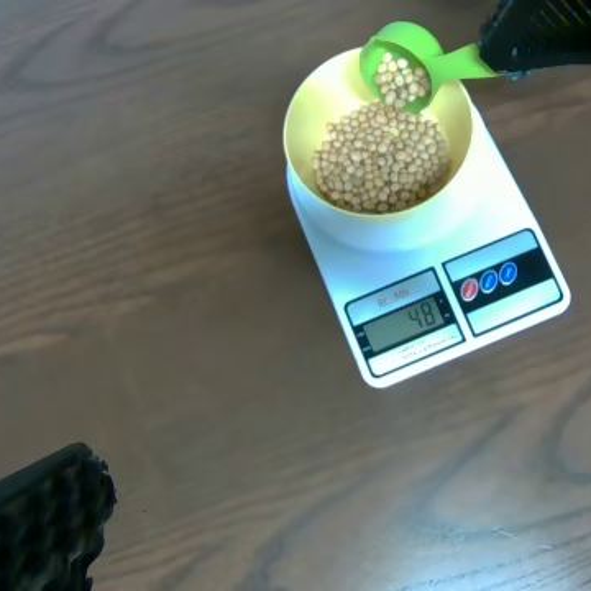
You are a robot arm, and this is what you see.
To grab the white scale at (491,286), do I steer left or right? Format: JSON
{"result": "right"}
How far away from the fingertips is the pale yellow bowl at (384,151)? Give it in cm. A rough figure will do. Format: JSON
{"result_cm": 30}
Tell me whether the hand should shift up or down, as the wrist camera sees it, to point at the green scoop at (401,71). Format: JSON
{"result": "up"}
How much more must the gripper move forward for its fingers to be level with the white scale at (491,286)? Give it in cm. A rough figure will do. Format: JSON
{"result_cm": 26}
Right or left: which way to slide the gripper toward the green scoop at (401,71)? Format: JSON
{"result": "right"}
